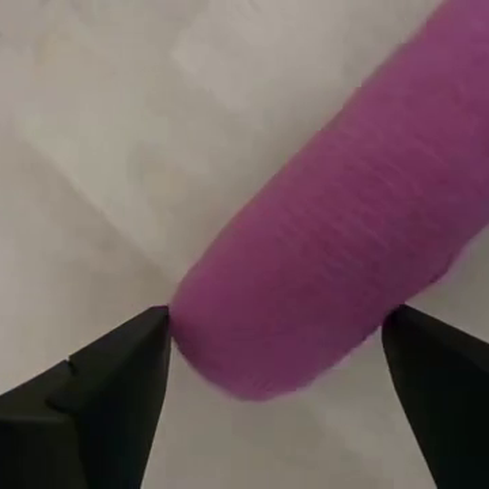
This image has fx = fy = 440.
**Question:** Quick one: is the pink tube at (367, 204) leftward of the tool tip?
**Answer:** No

